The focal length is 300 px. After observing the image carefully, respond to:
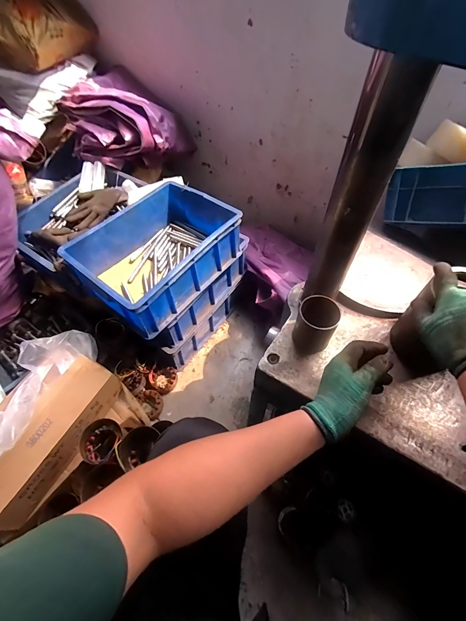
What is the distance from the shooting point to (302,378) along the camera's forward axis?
52.6cm

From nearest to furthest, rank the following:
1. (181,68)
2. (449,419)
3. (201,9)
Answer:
(449,419), (201,9), (181,68)

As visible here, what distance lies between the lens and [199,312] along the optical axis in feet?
3.023

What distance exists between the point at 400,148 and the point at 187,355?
83.2cm

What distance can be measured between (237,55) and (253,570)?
4.637ft

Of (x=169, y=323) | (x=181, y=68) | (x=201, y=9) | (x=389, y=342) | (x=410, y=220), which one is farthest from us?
(x=181, y=68)

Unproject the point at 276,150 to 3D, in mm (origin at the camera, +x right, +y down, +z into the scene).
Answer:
(151, -557, 1042)

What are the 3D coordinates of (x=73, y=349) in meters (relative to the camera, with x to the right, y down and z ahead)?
(-0.415, 0.101, 0.778)

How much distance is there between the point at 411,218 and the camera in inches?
25.82

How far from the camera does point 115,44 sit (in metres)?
1.079

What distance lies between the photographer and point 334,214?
428mm

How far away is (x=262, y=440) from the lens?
0.370 m

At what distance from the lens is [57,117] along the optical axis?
1.023 m

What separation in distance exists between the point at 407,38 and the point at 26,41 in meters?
1.176

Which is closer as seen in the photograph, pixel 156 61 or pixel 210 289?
pixel 210 289

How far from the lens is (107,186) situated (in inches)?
39.25

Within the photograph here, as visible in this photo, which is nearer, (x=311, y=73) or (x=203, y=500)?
(x=203, y=500)

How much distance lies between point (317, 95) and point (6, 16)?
0.978 meters

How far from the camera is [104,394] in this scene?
76.6cm

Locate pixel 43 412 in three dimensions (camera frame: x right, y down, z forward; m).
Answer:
(-0.434, 0.235, 0.686)

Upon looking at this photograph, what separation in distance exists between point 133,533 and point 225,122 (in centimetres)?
117.7

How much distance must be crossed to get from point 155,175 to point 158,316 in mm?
649
